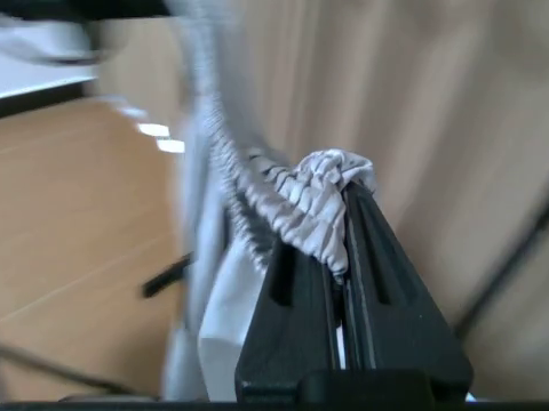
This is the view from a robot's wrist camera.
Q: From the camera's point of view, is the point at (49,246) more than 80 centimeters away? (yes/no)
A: yes
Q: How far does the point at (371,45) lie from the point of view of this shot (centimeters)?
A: 76.0 centimeters
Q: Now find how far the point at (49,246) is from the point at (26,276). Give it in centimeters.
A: 11.7 centimeters
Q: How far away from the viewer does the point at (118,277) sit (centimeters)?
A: 116.8 centimeters
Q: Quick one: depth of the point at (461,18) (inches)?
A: 24.9 inches
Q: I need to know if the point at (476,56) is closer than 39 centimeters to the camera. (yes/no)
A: no
